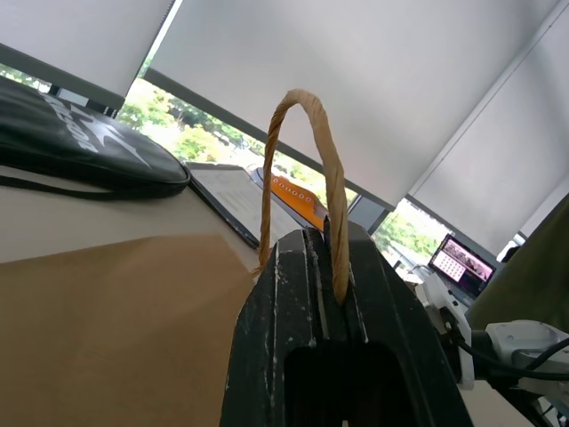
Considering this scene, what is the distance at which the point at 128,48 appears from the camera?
0.58 m

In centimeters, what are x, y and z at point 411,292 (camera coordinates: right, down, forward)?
(2.3, 1.4, 6.3)

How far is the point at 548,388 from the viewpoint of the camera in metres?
0.33

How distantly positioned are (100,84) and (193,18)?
0.22 meters

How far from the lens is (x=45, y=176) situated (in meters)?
0.35

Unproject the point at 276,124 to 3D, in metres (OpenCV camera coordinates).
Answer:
(-0.003, -0.028, 0.109)

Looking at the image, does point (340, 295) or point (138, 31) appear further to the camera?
point (138, 31)

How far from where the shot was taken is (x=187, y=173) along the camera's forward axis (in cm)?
53.4

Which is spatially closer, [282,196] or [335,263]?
[335,263]

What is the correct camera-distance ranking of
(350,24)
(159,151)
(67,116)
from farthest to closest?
(350,24)
(159,151)
(67,116)

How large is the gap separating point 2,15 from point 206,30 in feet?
1.09

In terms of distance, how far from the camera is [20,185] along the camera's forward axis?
1.059 ft

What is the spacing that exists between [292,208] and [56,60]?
0.51 metres

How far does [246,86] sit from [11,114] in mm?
545

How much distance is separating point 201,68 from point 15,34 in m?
0.32

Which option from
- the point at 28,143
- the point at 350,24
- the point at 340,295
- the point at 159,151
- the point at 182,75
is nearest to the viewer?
the point at 340,295

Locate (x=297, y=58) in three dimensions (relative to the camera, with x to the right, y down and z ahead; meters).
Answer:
(0.029, -0.384, 0.858)

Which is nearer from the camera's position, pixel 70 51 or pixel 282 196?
pixel 70 51

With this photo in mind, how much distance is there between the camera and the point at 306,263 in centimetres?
6.9

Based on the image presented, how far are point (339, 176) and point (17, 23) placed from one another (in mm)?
603

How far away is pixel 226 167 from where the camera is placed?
698 millimetres

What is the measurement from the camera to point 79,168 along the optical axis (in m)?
0.36

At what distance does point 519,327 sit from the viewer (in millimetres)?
360
